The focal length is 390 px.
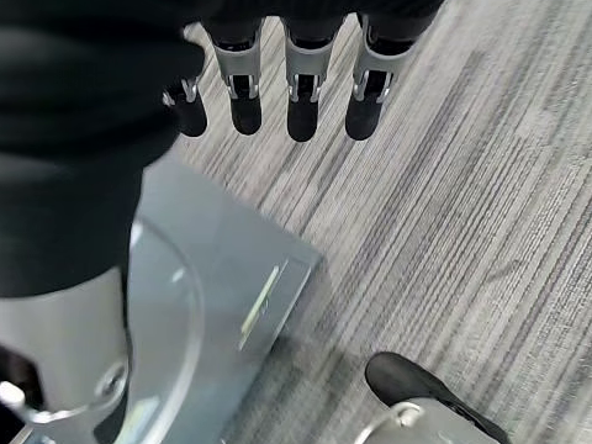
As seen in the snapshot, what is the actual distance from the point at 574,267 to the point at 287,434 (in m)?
0.42

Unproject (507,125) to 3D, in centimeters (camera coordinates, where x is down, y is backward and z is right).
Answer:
(-13.4, -56.3, 29.1)

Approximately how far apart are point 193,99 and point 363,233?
45.4 centimetres

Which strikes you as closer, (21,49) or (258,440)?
(21,49)

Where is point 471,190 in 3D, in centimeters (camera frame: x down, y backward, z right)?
(-4.3, -55.0, 23.8)

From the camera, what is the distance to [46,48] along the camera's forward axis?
4.0 centimetres

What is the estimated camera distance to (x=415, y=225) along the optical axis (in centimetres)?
55.0

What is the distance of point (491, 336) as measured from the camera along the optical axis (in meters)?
0.51

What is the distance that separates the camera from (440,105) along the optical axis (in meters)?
0.59

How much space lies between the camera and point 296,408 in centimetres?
52.9

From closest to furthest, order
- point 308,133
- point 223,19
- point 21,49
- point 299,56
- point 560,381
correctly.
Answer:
point 21,49
point 223,19
point 299,56
point 308,133
point 560,381

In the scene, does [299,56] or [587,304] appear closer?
[299,56]

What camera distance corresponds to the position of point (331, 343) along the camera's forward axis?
0.54 m

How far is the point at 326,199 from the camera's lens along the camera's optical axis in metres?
0.60

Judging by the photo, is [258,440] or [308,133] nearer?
[308,133]

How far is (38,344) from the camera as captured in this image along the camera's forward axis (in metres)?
0.06

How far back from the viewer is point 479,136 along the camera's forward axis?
562mm

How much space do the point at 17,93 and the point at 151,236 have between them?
22.2 centimetres

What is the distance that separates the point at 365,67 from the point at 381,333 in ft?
1.46

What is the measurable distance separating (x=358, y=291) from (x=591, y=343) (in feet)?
0.89

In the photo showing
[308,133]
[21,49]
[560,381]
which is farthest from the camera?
[560,381]

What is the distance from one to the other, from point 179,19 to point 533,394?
570 millimetres

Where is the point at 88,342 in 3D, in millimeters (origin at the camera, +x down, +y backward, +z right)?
(19, -60, -33)
